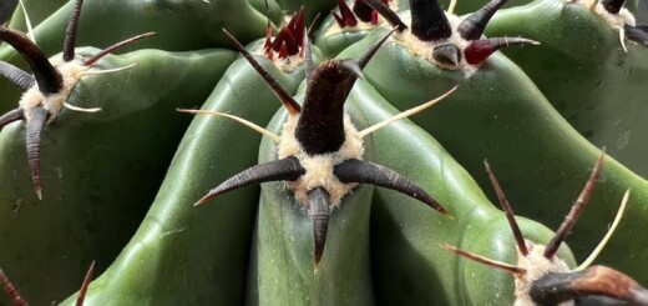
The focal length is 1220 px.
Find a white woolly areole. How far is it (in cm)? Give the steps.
Location: (319, 162)
Edges: (277, 153), (357, 184)
Size in the image = √((357 - 277)² + (184 - 153)²) = 86 px
Real size ≈ 2.0 cm
Distance from the camera = focal length · real size / size in the image = 1220 · 2.0 / 86 = 28.4 cm
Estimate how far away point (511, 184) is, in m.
0.340
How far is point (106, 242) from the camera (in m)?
0.359
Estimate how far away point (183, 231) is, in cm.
32.1
